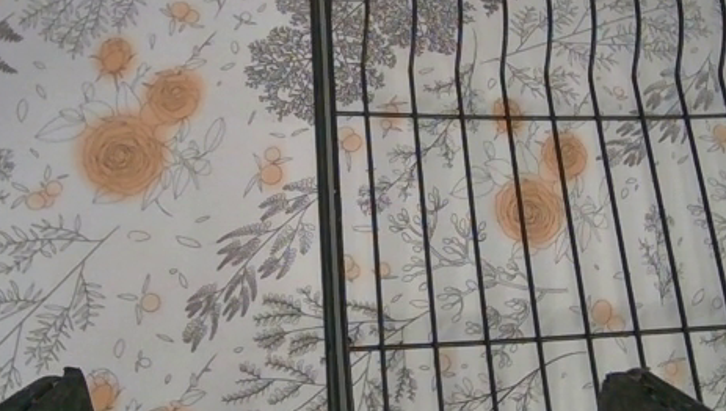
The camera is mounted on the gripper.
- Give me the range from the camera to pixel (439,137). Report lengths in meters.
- I'd say 0.381 m.
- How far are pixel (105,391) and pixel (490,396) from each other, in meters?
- Close to 0.189 m.
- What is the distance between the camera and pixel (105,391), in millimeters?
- 320 mm from the camera.
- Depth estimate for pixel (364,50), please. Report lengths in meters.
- The depth is 0.383 m.
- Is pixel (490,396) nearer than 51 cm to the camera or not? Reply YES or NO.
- YES.
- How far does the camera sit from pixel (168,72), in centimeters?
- Maybe 36.1 cm.
